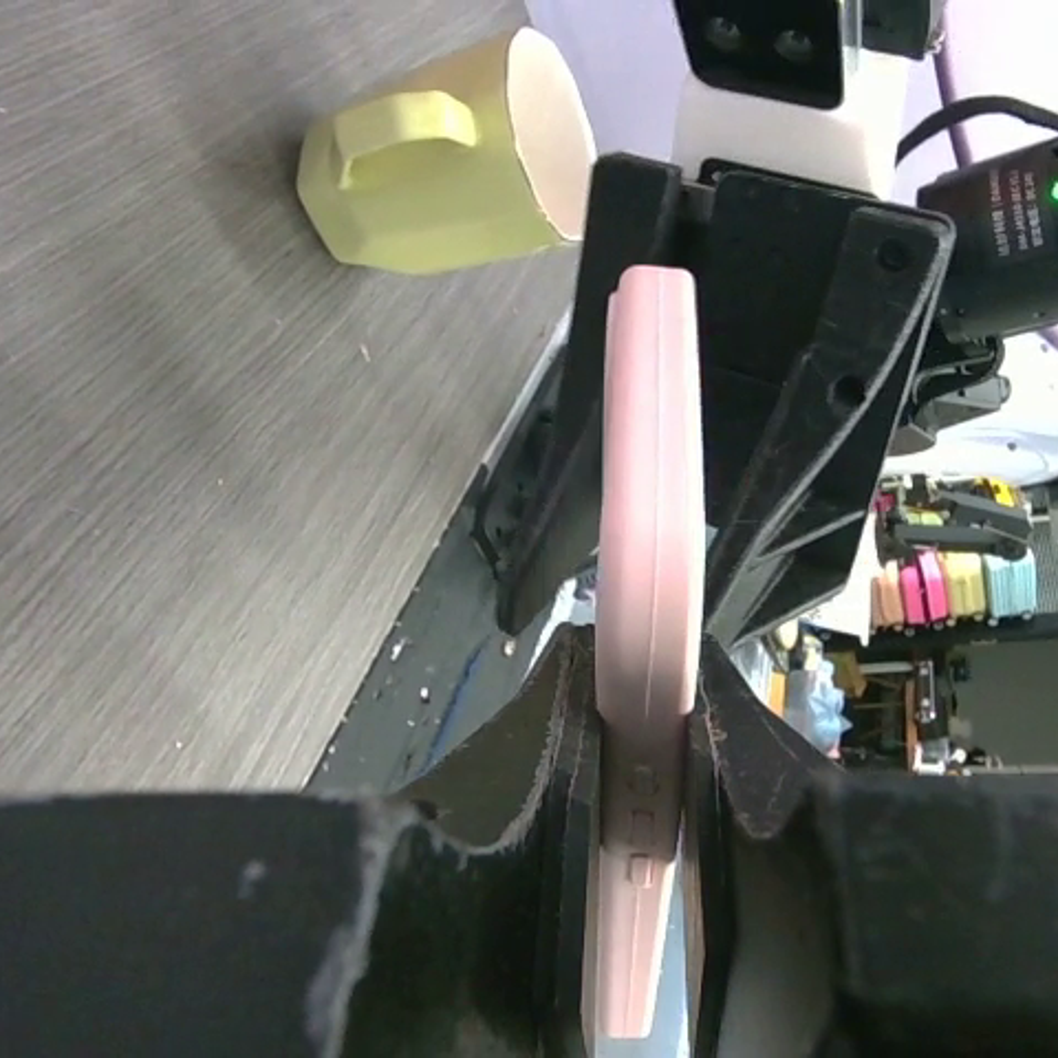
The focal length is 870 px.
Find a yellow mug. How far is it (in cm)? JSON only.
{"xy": [452, 170], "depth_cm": 32.5}
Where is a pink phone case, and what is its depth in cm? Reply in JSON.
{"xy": [653, 472], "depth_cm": 10.1}
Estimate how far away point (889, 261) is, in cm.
19.7
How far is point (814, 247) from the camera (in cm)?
20.9
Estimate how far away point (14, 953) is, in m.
0.030
